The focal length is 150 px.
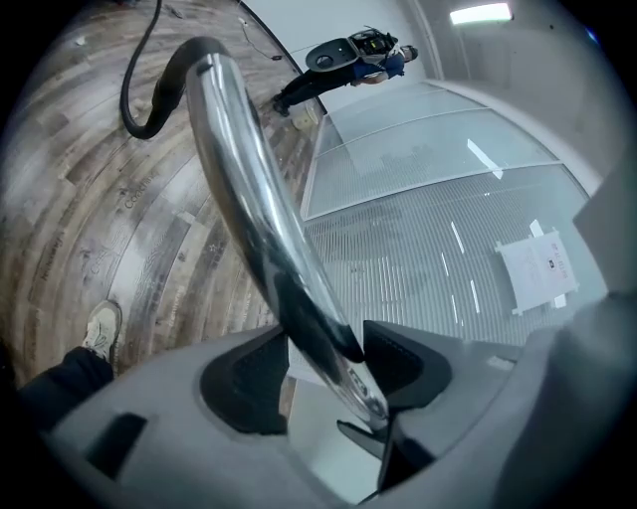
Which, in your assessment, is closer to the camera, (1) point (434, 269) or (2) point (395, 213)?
(1) point (434, 269)

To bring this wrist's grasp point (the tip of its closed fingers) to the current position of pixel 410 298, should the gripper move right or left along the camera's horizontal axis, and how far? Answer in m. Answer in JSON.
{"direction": "right", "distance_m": 0.408}

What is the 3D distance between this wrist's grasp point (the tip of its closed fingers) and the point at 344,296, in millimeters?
752

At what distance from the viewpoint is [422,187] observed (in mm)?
861

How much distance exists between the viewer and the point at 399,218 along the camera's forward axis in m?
0.861

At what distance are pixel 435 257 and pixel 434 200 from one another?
38.8cm

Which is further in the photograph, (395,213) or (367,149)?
(367,149)

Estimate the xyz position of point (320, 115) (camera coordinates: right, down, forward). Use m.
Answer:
(-0.069, -3.000, 2.617)

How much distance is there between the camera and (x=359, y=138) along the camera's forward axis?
1.515 meters

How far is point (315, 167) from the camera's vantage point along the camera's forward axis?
5.512 feet

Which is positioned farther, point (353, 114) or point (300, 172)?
point (353, 114)

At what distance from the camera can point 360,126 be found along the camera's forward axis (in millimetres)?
1670

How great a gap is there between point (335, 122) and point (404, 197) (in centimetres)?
234.6

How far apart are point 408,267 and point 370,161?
1047mm

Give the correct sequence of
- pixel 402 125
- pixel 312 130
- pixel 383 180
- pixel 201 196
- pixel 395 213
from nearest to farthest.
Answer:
pixel 201 196
pixel 395 213
pixel 383 180
pixel 402 125
pixel 312 130

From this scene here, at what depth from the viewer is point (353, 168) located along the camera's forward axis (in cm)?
130.0

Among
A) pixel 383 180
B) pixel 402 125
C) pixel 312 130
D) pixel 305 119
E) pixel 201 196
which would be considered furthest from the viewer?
pixel 312 130

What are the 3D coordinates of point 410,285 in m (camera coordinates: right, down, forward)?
(0.427, 0.162, 0.681)

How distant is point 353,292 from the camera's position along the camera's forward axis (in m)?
0.814

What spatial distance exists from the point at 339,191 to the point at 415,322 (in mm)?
1108

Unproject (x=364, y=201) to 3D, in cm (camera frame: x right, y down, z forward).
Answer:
(29.6, -37.9, 105.0)

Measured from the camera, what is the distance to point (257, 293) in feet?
2.594

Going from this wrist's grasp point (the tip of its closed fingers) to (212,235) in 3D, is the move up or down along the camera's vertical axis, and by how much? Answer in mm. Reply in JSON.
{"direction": "up", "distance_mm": 140}

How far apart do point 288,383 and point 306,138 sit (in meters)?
2.598

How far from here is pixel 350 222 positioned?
1034mm

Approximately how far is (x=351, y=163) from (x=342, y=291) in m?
1.231

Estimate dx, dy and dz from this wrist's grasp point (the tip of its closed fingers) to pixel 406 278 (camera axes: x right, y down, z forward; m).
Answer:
(0.408, 0.077, 0.595)
